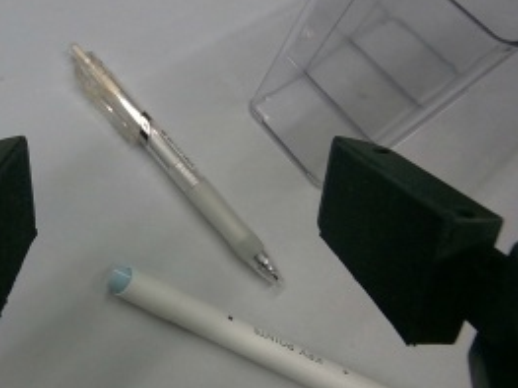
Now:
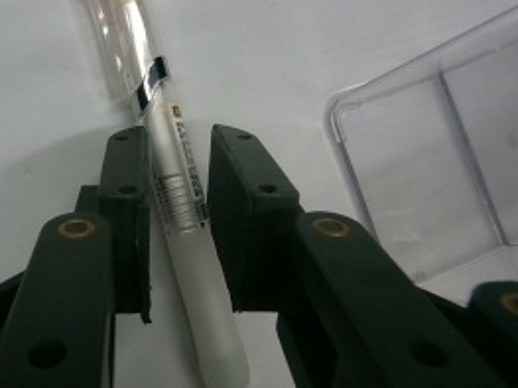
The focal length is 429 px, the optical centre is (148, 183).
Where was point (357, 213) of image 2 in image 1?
[286, 156]
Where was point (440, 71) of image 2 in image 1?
[303, 70]
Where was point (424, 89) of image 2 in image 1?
[300, 83]
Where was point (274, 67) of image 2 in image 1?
[212, 94]
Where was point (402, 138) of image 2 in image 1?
[297, 110]
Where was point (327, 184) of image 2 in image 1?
[263, 144]
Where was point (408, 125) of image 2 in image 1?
[297, 103]
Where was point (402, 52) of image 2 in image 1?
[280, 68]
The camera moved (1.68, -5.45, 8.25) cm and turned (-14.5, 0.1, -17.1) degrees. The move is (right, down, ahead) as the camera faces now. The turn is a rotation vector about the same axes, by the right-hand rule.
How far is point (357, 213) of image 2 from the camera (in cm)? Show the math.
Match in image 1: (286, 156)
Lens distortion: small
Corrected for the turn = (286, 156) rotated by (14.5, -0.1, 17.1) degrees = (309, 89)
Shift in y = 89 − 213 = -124 px
Pixels from centre = 89 − 183 = -94 px
Depth = (focal length × move down − pixels from centre × move ahead) / shift = (429 × (-5.45) − (-94) × 8.25) / (-124) = (-2338.05 − (-775.5)) / (-124) = -1562.55 / (-124) = 12.6 cm
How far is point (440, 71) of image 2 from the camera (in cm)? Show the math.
Match in image 1: (303, 70)
Lens distortion: small
Corrected for the turn = (303, 70) rotated by (14.5, -0.1, 17.1) degrees = (362, 3)
Shift in x = 362 − 440 = -78 px
Pixels from centre = 362 − 148 = 214 px
Depth = (focal length × move right − pixels from centre × move ahead) / shift = (429 × 1.68 − 214 × 8.25) / (-78) = (720.72 − 1765.5) / (-78) = -1044.78 / (-78) = 13.4 cm
